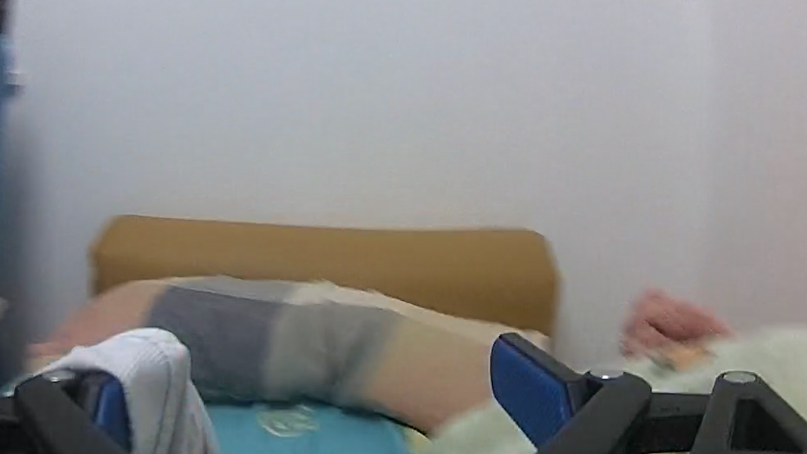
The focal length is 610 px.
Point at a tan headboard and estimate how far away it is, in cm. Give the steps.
Pixel: (501, 276)
Endpoints: (95, 241), (558, 284)
Size in the image = √((558 - 95)² + (284 - 241)²) = 465 px
Real size ≈ 85.7 cm
Distance from the camera = focal length · real size / size in the image = 610 · 85.7 / 465 = 112.4 cm
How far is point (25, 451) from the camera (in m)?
0.082
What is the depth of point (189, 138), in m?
1.195
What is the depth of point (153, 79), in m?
1.198
